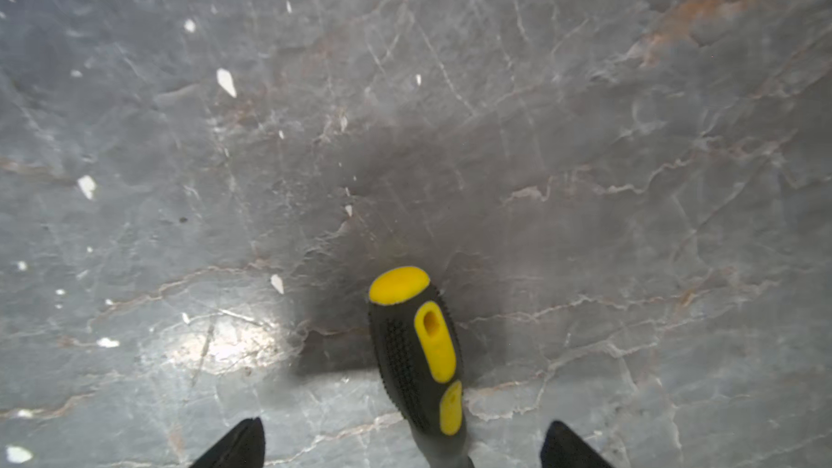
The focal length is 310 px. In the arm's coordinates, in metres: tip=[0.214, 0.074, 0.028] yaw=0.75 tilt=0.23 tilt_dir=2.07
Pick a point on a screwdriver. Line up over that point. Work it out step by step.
Screwdriver: pixel (409, 319)
Spot straight below the gripper: (405, 430)
Gap right in the image ≈ 0.001 m
Gap up in the image ≈ 0.035 m
Image right, in the arm's axes = (cos(yaw), sin(yaw)) = (cos(0.75), sin(0.75)) = (0.732, 0.682)
Image up, in the arm's axes = (-sin(yaw), cos(yaw)) = (-0.682, 0.732)
Move = gap right * image right + gap up * image up = 0.001 * (0.732, 0.682) + 0.035 * (-0.682, 0.732) = (-0.023, 0.026) m
Target = tip + move = (0.214, 0.074) + (-0.023, 0.026) = (0.191, 0.100) m
Length of the move = sqrt((-0.023)^2 + 0.026^2) = 0.035 m
Lined up before moving (within 0.02 m)? 0.035 >= 0.02, so no
